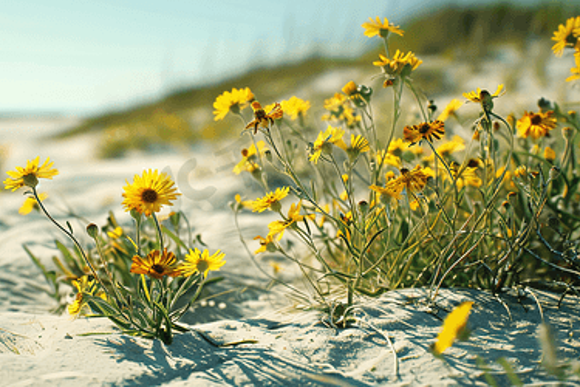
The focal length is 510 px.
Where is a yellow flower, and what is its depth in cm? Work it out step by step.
Position in the image: (404, 181)
Edges: (375, 191), (429, 171)
Apparent size = sqrt((429 - 375)^2 + (191 - 171)^2) = 58 px
Physical size: about 5.5 cm
Depth = focal length * physical size / apparent size = 510 * 5.5 / 58 = 48.4 cm
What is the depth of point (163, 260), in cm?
46.0
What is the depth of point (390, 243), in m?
0.585
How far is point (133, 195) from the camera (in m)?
0.456
